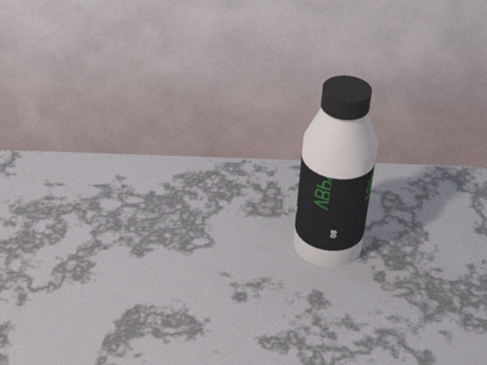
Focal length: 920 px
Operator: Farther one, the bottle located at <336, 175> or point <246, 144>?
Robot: point <246, 144>
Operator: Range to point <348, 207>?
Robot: ~58.8 centimetres
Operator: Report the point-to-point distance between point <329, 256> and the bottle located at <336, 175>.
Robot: ~6.9 centimetres
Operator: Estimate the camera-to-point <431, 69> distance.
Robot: ~75.2 centimetres
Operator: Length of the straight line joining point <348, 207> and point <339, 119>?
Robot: ~6.4 centimetres
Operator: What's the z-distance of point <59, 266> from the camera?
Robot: ~61.1 centimetres
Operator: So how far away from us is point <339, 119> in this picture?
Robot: ~55.6 centimetres
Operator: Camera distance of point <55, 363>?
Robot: ~54.6 centimetres
